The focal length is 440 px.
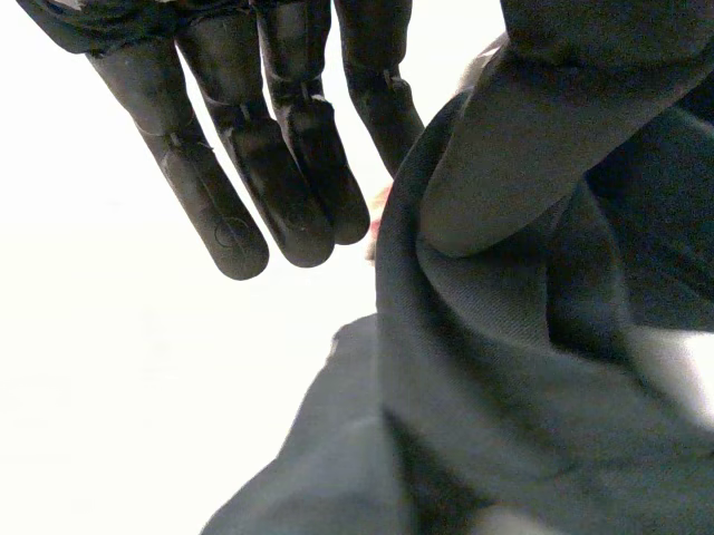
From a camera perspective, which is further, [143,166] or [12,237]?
[143,166]

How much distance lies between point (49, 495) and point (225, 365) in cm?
29.2

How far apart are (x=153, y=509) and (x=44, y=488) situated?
0.196 metres

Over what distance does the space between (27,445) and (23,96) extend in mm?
508

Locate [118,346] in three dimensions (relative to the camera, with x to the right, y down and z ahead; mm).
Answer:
(-365, 114, 663)

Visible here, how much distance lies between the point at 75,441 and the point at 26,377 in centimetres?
11.0

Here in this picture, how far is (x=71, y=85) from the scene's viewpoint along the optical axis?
706 millimetres

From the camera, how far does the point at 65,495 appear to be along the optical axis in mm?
580

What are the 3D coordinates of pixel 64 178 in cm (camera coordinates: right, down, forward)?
(-45.2, -14.2, 66.7)

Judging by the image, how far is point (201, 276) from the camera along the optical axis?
0.773 meters

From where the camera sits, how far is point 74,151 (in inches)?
27.00

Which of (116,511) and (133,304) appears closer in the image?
(116,511)

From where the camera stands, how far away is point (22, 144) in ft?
2.110

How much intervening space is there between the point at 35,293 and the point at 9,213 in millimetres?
120

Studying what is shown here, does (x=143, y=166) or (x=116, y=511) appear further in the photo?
(x=143, y=166)

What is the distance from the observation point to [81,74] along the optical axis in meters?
0.721

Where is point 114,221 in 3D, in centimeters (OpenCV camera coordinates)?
(-39.2, -8.1, 70.0)

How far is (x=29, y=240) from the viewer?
62.1 centimetres

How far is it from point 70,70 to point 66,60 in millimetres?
19

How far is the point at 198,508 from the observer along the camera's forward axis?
432 millimetres

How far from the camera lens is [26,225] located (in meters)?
0.623
